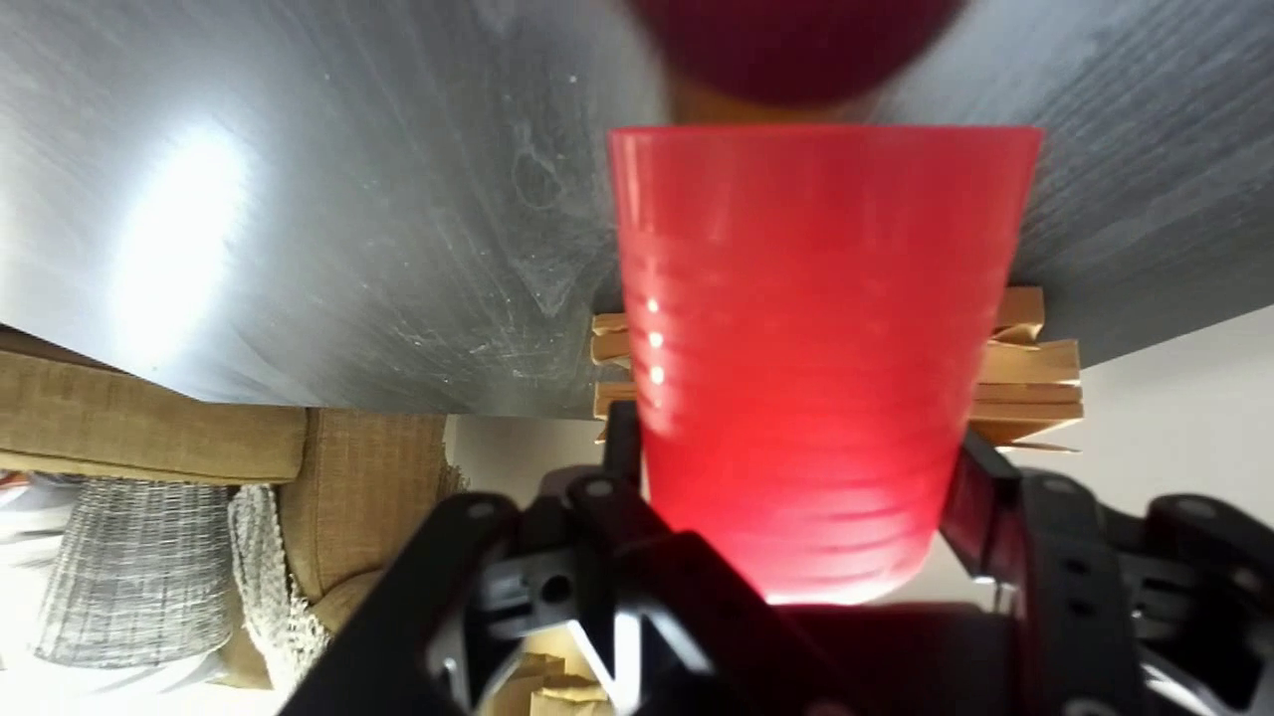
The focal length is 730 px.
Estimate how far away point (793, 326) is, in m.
0.109
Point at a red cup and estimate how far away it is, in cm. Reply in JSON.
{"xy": [820, 237], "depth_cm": 10.1}
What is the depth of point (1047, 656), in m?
0.076
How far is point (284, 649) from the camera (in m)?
1.160
